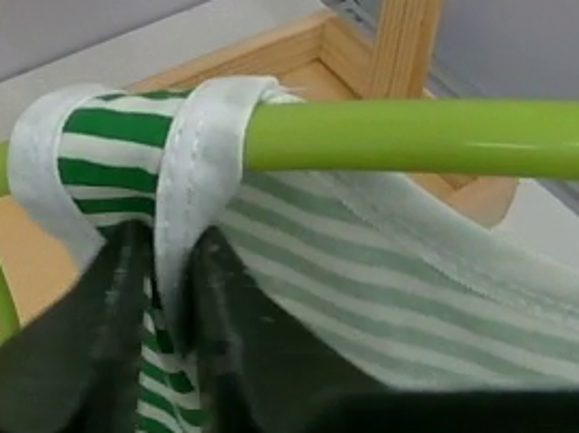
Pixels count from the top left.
For this image, determine the depth of point (108,103).

Approximately 135 millimetres

Need the farther of point (164,1) and point (134,266) from the camera.

Point (164,1)

depth check: point (393,344) beyond point (442,65)? Answer yes or no.

No

what is distance of point (33,116) to the camera

Approximately 139 millimetres

How far is point (134,266) located from point (108,103)?

Approximately 30 millimetres

How far does the camera sit from point (164,316)?

Approximately 138 millimetres

Between point (164,316) and point (33,116), how far is it?

Approximately 41 millimetres

